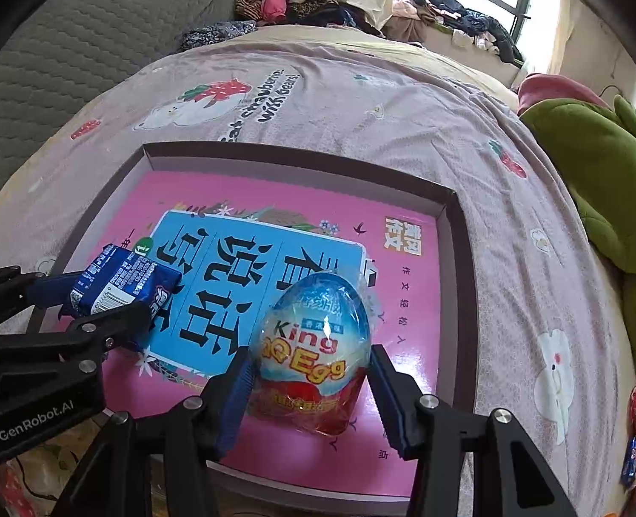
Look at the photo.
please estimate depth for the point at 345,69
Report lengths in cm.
40.5
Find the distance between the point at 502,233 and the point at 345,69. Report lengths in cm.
40.9
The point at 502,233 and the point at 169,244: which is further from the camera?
point at 502,233
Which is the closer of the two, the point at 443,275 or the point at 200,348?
point at 200,348
